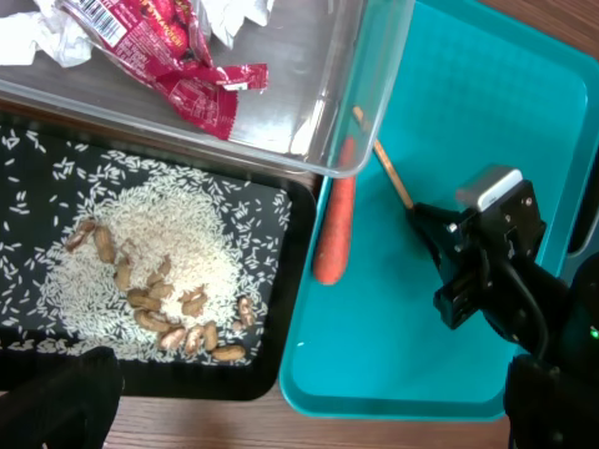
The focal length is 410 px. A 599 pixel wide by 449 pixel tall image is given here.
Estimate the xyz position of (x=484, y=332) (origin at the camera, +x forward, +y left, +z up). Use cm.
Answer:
(44.4, -20.7, -12.1)

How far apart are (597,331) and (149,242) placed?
30.2 cm

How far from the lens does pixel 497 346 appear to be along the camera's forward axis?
452 millimetres

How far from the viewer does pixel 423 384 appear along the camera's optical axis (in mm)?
430

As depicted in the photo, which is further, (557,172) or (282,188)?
(557,172)

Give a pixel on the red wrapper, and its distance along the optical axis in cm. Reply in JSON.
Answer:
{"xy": [170, 56], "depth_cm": 28.3}

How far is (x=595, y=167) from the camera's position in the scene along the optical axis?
432mm

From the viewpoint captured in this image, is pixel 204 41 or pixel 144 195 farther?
pixel 144 195

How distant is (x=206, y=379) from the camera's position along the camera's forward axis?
0.36 metres

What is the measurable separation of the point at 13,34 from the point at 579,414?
343mm

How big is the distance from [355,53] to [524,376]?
313mm

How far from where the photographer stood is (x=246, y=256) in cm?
35.4

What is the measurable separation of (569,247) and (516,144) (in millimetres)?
137

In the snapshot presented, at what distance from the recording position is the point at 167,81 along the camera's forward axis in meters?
0.28

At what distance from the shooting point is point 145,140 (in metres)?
0.32

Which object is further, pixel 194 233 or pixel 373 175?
pixel 373 175

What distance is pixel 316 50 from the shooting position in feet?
1.12

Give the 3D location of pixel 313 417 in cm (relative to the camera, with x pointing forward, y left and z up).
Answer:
(39.7, -1.4, -19.0)
